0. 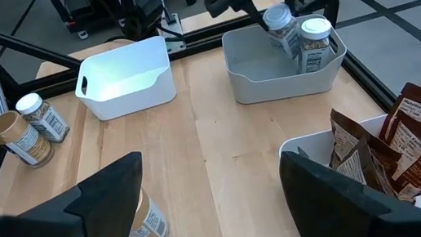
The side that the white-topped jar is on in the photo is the right.
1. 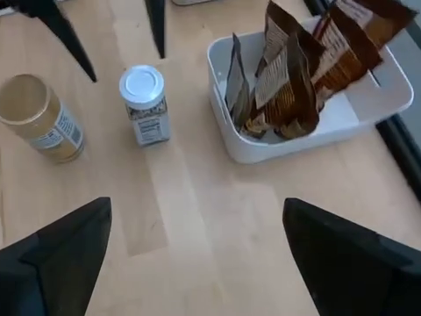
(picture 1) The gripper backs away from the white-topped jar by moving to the right.
